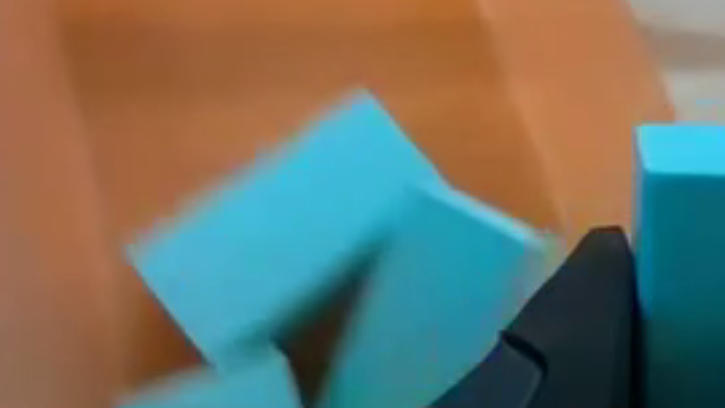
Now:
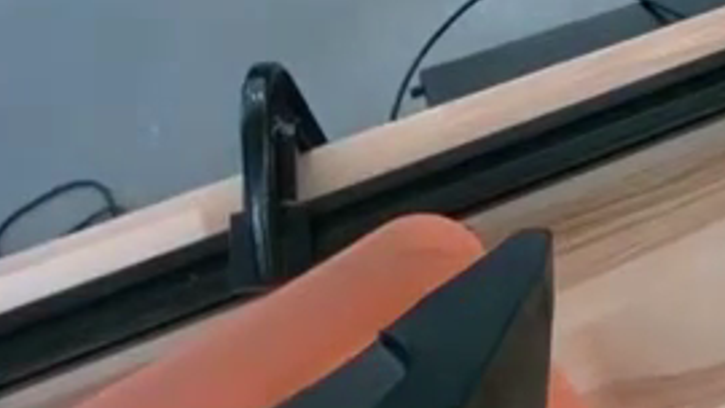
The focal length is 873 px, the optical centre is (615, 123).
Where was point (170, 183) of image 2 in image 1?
out of view
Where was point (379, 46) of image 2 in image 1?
out of view
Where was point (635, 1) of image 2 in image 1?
out of view
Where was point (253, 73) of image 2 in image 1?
out of view
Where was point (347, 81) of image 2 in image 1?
out of view
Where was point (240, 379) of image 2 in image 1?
out of view
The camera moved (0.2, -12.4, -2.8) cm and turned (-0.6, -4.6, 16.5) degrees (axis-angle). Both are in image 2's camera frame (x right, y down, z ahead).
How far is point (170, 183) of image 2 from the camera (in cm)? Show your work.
Match in image 1: out of view, so can't triangulate
Depth by eye ≈ 121.5 cm
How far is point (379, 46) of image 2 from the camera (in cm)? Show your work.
Match in image 1: out of view, so can't triangulate
Depth by eye ≈ 132.5 cm
